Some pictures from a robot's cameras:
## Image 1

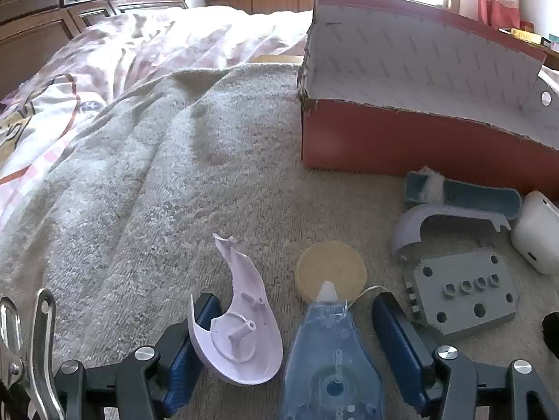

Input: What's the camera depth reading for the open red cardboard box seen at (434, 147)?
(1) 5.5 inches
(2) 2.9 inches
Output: (1) 5.5 inches
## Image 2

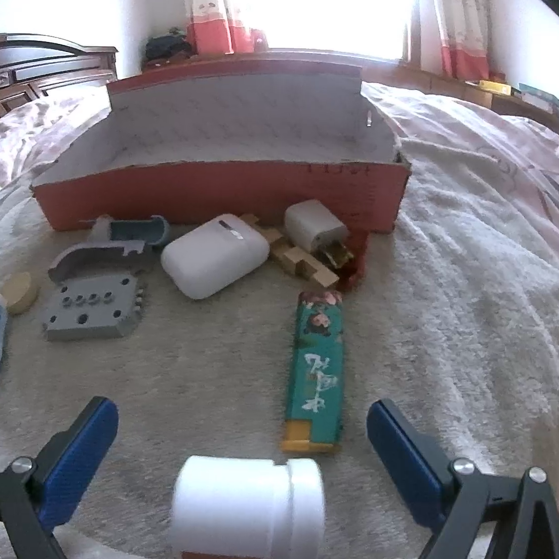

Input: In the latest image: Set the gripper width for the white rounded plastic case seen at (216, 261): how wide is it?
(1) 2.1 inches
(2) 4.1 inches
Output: (1) 2.1 inches
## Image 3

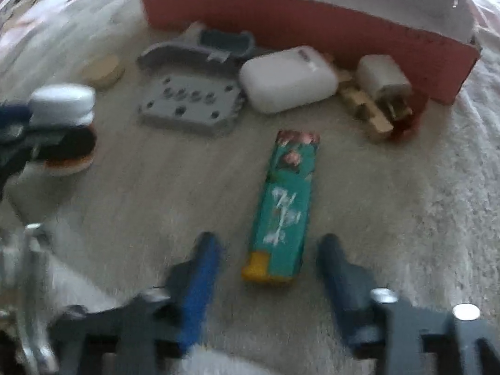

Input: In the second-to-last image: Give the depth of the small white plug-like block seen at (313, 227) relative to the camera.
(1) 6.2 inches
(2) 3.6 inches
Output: (1) 6.2 inches
